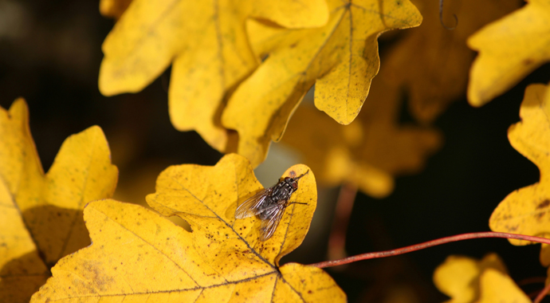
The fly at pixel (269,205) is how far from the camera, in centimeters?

Roughly 6.0 cm

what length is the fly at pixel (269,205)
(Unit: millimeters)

Roughly 10 mm

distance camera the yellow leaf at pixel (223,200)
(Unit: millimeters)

Roughly 53 mm

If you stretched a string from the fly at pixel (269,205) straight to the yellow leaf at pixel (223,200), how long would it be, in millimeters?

Roughly 9 mm

